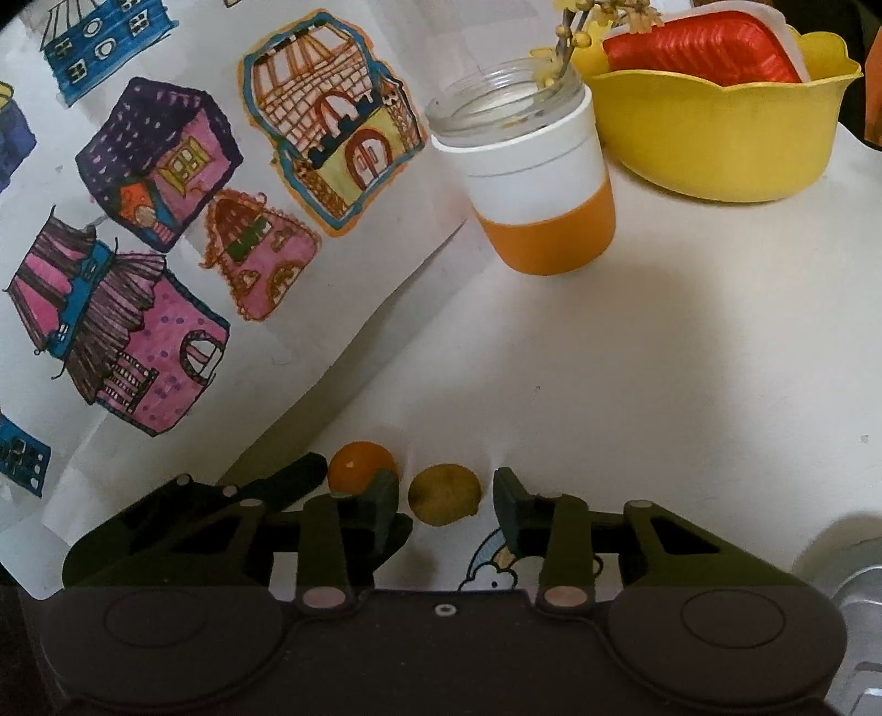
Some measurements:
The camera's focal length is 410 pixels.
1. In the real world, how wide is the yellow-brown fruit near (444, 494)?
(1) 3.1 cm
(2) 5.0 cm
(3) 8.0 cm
(1)
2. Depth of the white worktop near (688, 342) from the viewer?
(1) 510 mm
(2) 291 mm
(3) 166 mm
(3)
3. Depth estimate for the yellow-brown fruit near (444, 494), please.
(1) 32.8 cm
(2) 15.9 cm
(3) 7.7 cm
(2)
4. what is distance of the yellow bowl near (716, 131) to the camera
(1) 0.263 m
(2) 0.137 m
(2)
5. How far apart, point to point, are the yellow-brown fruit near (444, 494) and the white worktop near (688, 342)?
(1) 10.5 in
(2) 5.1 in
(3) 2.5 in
(2)
